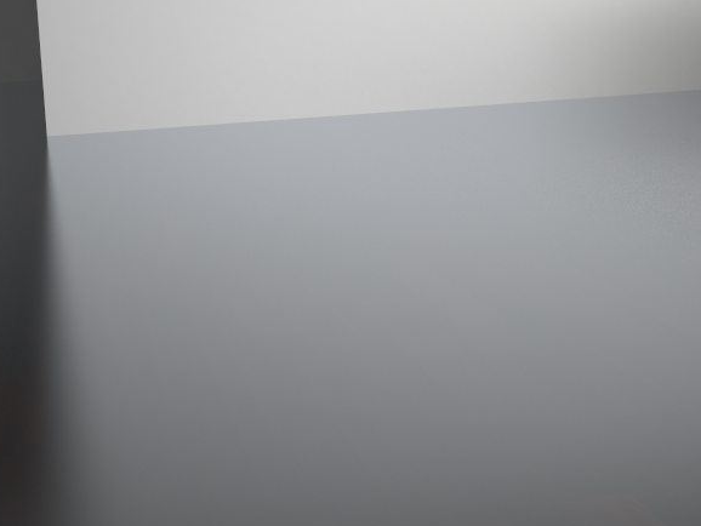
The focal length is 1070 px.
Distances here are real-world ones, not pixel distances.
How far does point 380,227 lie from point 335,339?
85 cm

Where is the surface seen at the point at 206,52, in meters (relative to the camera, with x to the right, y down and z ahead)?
(-0.65, -0.95, 4.80)

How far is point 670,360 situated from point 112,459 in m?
0.80

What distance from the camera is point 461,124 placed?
450 cm

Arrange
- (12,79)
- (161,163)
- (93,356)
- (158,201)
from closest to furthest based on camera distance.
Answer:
(93,356) < (158,201) < (161,163) < (12,79)

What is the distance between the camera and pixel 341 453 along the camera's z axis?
1346mm

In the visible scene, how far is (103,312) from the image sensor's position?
200 centimetres

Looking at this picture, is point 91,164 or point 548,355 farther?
point 91,164

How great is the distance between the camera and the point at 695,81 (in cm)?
549

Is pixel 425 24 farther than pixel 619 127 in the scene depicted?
Yes

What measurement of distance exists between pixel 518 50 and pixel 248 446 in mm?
4127

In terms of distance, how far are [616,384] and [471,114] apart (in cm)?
344

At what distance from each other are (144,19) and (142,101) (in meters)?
0.36

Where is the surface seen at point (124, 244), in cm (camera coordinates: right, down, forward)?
(-53, -5, 254)

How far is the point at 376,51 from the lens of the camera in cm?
501

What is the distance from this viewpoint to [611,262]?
2.16 metres

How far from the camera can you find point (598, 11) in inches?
207

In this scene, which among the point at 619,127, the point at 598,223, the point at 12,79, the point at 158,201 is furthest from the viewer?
the point at 12,79

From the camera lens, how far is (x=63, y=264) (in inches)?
93.4

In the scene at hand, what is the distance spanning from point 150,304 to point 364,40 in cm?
319

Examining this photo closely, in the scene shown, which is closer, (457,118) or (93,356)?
(93,356)

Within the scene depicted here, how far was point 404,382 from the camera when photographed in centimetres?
157

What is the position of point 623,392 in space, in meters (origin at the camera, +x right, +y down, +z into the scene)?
(0.38, 0.18, 1.48)
